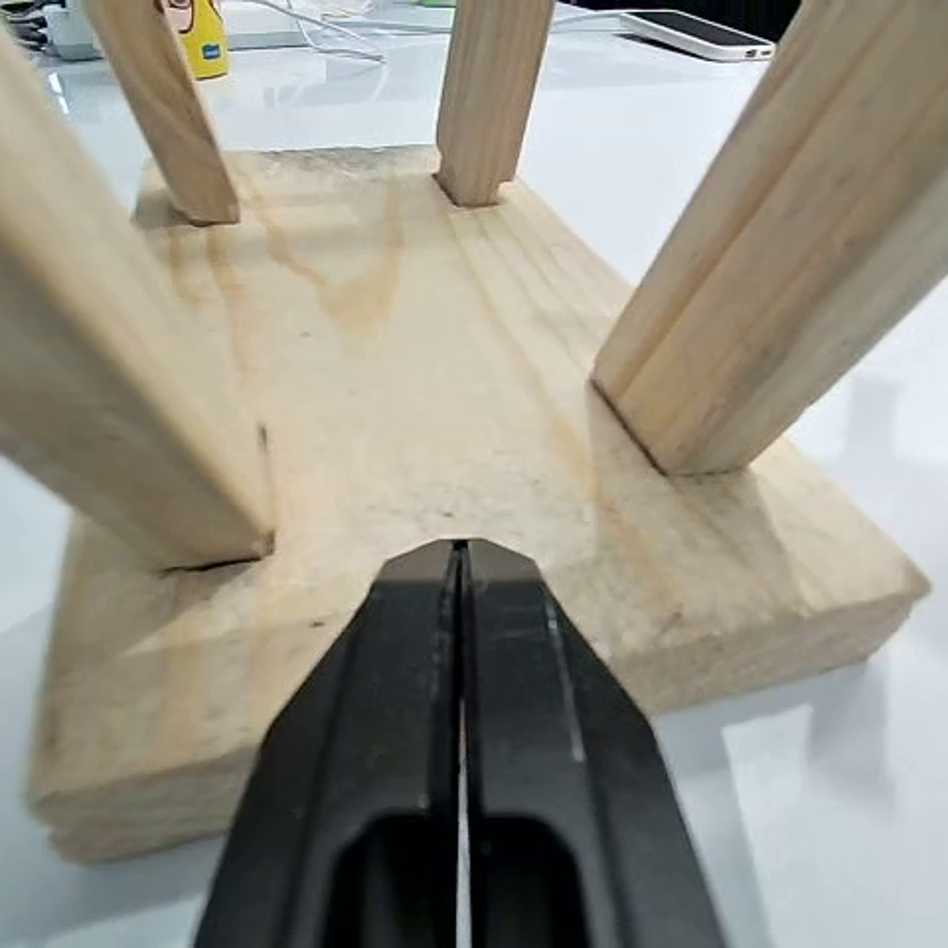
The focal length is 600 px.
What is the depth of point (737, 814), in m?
0.105
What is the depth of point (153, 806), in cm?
8.5
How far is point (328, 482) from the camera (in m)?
0.120
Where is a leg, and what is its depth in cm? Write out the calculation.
Location: (802, 236)
Edge pixels: (744, 114), (923, 293)
Size in the image = √((923 - 744)² + (293 - 114)²) = 253 px
True size ≈ 4.2 cm
Depth = focal length × true size / size in the image = 600 × 4.2 / 253 = 10.0 cm
